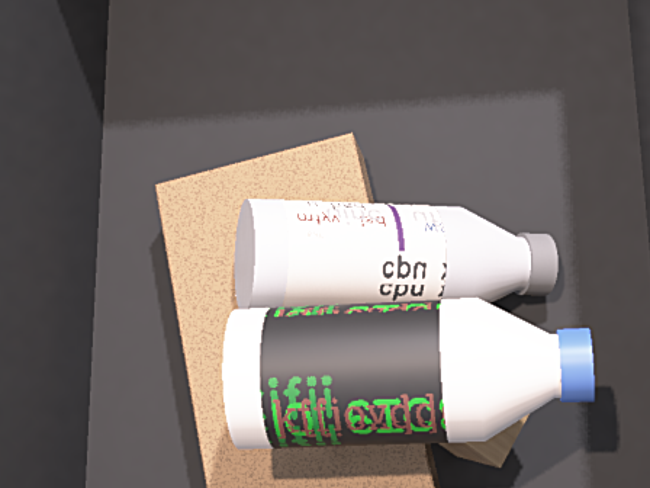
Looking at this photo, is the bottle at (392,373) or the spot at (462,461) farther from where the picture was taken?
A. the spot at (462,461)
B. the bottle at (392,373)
A
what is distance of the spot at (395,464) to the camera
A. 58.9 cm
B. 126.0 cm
A
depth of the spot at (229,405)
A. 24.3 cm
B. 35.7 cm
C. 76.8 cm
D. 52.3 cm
D
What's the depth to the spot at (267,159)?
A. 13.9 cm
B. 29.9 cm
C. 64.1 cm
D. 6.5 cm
C
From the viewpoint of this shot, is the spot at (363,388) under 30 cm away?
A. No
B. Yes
A
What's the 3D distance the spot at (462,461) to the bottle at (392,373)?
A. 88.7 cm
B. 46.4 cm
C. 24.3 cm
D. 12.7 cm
D
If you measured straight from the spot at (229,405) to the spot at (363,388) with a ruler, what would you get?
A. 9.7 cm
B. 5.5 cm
B
